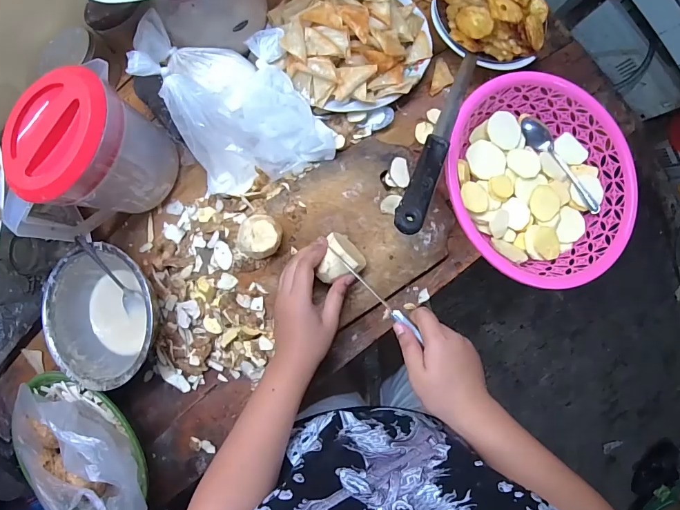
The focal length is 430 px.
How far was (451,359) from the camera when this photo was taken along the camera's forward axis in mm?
388

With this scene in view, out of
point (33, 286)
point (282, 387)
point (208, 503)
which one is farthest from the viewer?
point (33, 286)

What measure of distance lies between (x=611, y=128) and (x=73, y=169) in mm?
602

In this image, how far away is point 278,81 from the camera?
1.475 feet

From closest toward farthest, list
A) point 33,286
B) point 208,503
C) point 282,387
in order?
point 208,503 < point 282,387 < point 33,286

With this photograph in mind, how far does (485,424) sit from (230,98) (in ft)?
1.467

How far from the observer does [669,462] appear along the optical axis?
1.314 metres

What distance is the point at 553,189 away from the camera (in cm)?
50.8

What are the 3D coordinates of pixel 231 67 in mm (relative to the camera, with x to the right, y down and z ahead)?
(-129, -225, 458)

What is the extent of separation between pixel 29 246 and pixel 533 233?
0.653 meters

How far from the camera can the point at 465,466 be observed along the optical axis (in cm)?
29.5

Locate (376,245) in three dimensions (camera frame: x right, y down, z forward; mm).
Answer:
(44, -12, 521)

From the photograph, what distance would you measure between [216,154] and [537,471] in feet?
1.571

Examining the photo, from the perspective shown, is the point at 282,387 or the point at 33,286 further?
the point at 33,286

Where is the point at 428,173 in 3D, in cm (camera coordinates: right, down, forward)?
(8.5, -8.1, 40.6)

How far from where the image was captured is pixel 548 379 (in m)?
1.295

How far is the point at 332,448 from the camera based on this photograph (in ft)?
1.075

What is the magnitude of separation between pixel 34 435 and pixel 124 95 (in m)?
0.477

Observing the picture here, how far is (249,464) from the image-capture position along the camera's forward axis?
0.373m

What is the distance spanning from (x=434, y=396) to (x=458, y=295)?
0.954 metres

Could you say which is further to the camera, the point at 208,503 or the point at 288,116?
the point at 288,116

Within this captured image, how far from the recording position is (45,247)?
1.557 feet
